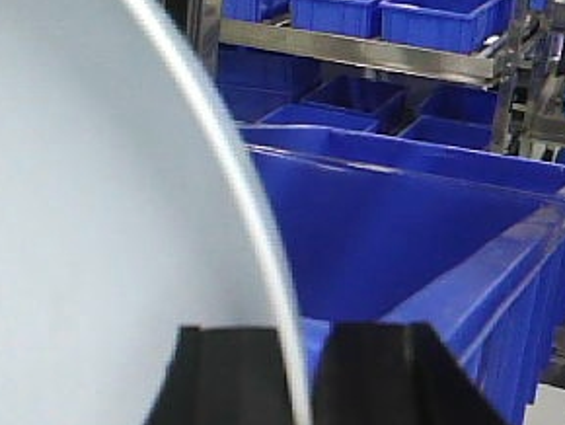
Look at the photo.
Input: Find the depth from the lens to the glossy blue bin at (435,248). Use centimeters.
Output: Somewhere near 67.1 centimeters.
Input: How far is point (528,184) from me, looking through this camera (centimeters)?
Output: Close to 105.8 centimeters.
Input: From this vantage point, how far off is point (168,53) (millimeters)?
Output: Close to 123 millimeters.
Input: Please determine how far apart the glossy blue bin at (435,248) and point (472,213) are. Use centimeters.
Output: Best guess: 3.6 centimeters.
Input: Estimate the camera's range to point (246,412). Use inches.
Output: It's about 4.1 inches away.
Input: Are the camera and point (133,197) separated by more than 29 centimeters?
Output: nope
